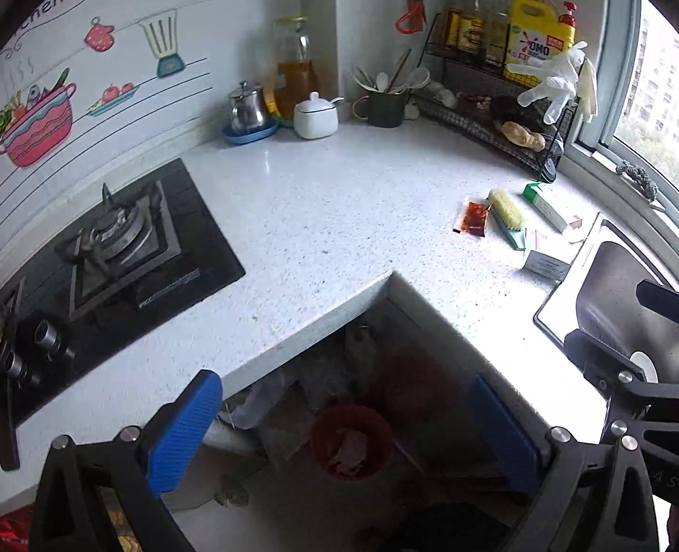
Question: Is the point at column 357, row 453 nearer to the camera than the point at column 173, row 148, or the other way round?
Answer: point at column 173, row 148

Question: checking depth order, the point at column 291, row 518 or the point at column 312, row 156 nearer the camera?
Answer: point at column 312, row 156

Question: Depth reading at the point at column 399, row 345 in centimeters? Number only.
Answer: 40.8

Question: Based on this photo, what's the distance between the point at column 312, row 156 and the point at column 241, row 405 in centimeters? Number only.
Answer: 46.3

Question: How far does the camera sit from the point at column 241, row 405 in centimeters? Number only.
Answer: 45.8

Question: What distance is the point at column 440, row 361 from the camera at in centimeters? Number only.
Answer: 32.4

